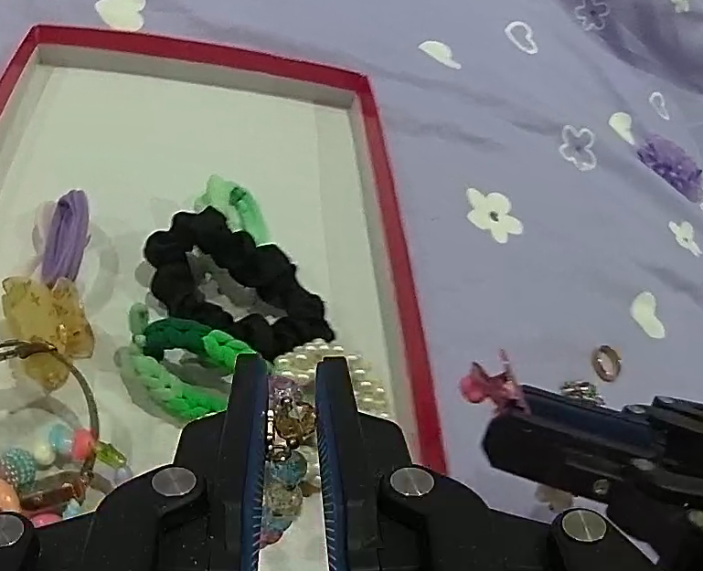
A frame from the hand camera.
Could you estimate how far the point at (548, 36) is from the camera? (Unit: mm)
Roughly 524 mm from the viewpoint.

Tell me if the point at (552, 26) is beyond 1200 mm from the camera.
No.

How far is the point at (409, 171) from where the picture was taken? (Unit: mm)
Estimated at 348 mm.

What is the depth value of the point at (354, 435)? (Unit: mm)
94 mm.

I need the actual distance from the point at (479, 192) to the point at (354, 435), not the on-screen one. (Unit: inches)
I'd say 11.6 in.

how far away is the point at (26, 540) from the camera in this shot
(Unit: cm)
Close to 6.4 cm.

